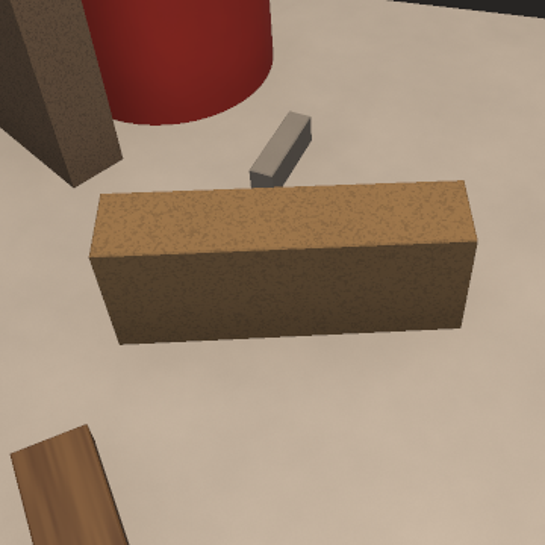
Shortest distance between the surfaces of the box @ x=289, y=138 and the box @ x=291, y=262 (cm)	5.6
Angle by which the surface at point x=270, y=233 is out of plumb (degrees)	90
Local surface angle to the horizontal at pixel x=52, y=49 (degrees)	90
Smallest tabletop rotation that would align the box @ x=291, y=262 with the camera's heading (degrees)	86
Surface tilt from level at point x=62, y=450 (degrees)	0
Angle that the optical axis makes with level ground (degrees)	50
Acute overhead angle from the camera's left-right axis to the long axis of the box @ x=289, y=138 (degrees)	66
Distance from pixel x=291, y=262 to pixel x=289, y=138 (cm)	13.1
